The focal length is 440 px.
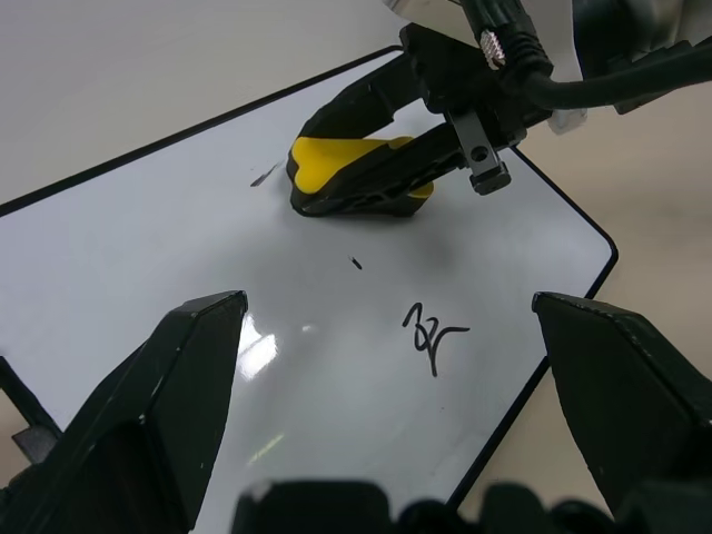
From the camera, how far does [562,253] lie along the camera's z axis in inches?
9.55

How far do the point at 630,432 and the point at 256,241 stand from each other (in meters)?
0.150

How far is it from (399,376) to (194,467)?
0.117m

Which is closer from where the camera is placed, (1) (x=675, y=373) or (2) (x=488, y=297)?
(1) (x=675, y=373)

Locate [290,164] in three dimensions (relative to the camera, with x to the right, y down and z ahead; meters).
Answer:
(-0.028, -0.047, 0.189)

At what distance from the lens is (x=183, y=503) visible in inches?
2.64

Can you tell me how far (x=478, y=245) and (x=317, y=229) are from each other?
0.085m

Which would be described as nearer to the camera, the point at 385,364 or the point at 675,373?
the point at 675,373

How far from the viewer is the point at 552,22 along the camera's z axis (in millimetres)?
118

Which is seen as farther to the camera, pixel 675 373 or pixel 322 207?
pixel 322 207

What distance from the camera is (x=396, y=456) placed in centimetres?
16.4

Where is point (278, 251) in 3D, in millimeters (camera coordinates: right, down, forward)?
(-33, -9, 187)

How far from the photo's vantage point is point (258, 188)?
0.660ft

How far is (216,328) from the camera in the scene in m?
0.083

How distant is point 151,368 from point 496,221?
20.6 centimetres

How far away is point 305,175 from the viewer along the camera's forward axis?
0.606 feet

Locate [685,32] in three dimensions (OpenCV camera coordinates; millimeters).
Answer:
(98, -71, 126)

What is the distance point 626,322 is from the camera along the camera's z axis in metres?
0.075

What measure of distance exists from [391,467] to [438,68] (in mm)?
145

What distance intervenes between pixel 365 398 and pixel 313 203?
8.5 cm

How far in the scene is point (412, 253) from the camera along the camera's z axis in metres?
0.208
